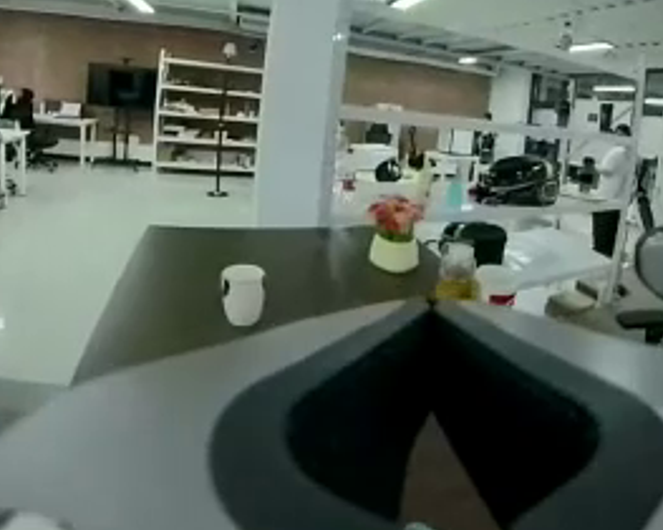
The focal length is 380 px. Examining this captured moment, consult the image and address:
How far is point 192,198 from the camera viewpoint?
15.643 feet

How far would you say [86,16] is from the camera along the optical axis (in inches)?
183.27

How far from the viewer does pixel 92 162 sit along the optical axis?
18.765ft

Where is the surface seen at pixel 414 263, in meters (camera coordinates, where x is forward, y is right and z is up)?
(0.968, 0.205, -0.002)

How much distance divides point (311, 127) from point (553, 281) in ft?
5.12

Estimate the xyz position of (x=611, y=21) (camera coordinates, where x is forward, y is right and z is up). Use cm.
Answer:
(292.3, 315.1, 259.1)

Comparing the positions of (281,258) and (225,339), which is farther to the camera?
(281,258)

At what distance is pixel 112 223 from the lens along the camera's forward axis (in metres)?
3.67

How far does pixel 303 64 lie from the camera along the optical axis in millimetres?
1113

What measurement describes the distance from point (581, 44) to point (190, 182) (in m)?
5.71

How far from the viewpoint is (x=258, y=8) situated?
15.686ft

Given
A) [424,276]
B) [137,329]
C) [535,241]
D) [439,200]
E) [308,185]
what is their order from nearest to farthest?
[137,329], [424,276], [308,185], [439,200], [535,241]

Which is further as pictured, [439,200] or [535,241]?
[535,241]

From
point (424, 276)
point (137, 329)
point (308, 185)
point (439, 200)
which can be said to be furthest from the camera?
point (439, 200)

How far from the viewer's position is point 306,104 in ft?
3.84

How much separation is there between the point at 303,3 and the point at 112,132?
5816mm

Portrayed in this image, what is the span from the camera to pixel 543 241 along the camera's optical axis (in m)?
2.36

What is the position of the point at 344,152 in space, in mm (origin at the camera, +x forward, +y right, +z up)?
(1634, 44, 481)

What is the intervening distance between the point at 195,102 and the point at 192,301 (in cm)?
560.9

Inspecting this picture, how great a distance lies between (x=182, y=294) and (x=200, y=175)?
5.54 meters

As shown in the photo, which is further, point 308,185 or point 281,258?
point 308,185

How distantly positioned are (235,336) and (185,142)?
5704mm

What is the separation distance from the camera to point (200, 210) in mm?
4341
